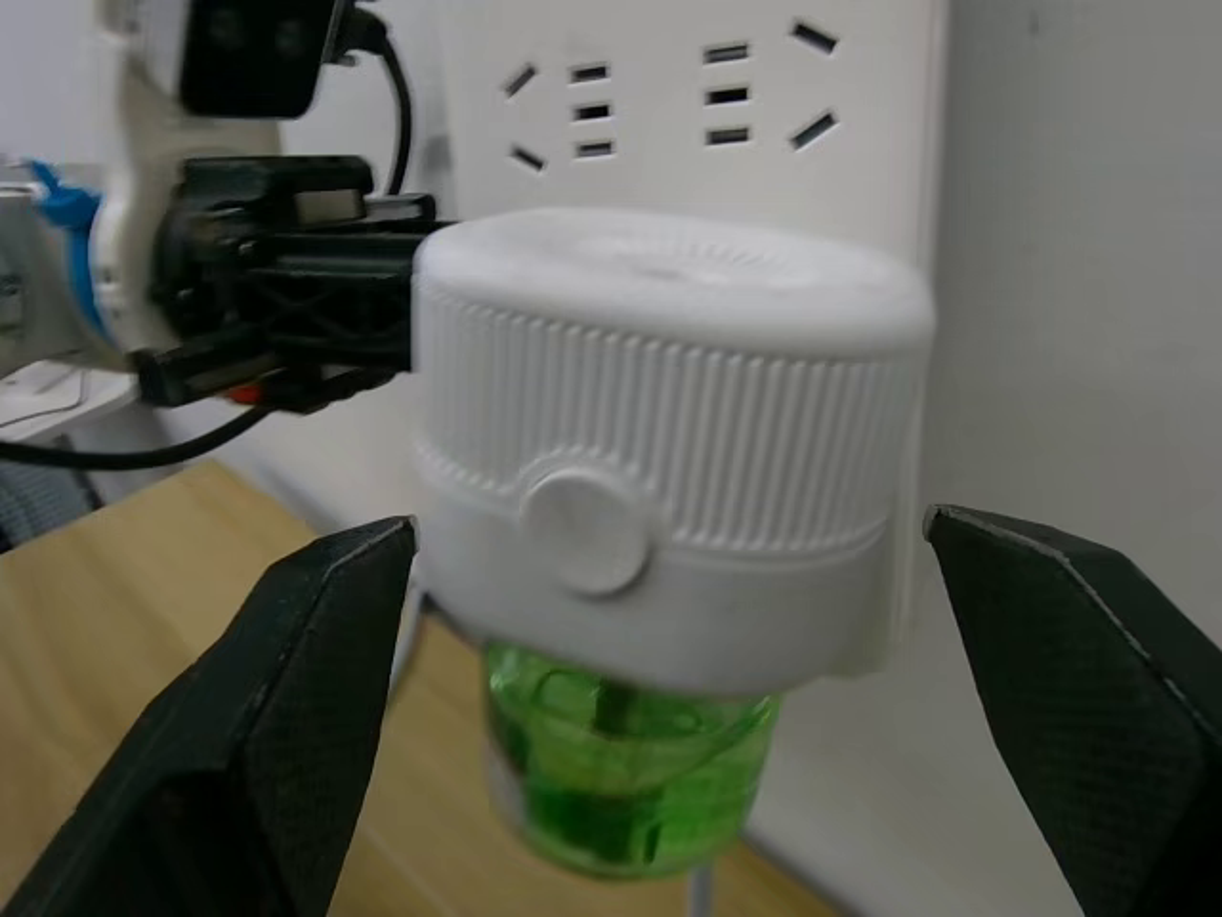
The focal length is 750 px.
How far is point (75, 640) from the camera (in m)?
0.453
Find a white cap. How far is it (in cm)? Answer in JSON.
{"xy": [669, 400], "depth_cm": 6.9}
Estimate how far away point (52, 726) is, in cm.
39.6
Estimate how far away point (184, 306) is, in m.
0.162
